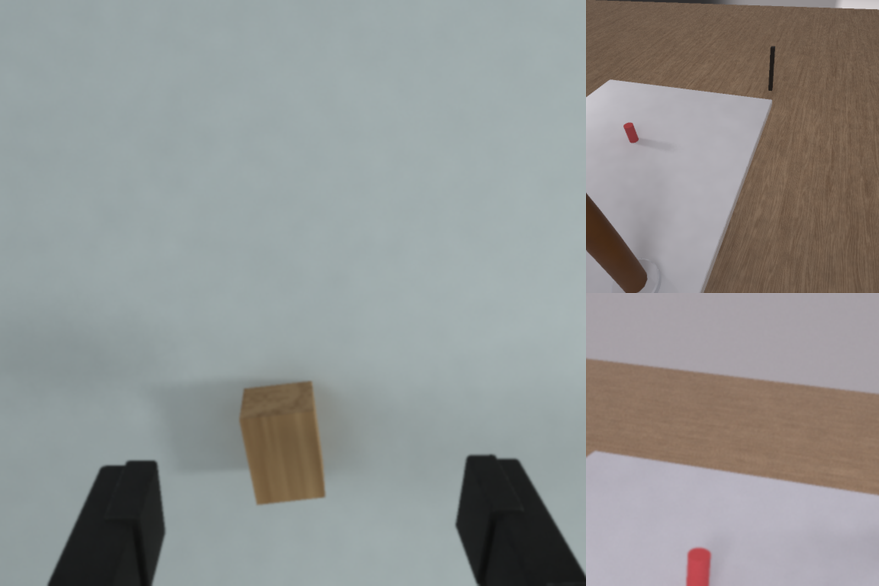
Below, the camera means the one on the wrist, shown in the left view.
Input: need distance the block at pixel (282, 442) to the surface at (546, 120)
No need to be exact.
Output: around 145 mm
Input: Please tell me the depth of the surface at (546, 120) as seen from the camera. No need to be exact.
Output: around 175 mm
Input: Is the surface at (42, 348) nearer the camera than the surface at (381, 535), or is it the reverse?
Output: the surface at (42, 348)
Input: For this image, determine the depth of the block at pixel (282, 442). No need to be exact.
Output: around 202 mm
Input: For this image, is the surface at (463, 148) less than 380 mm away from the camera?
Output: yes
Input: The surface at (328, 133) is how far from the camera? No need to be exact.
Output: around 177 mm
Input: Quick one: depth of the surface at (554, 224)? No need to be exact.
Output: around 189 mm
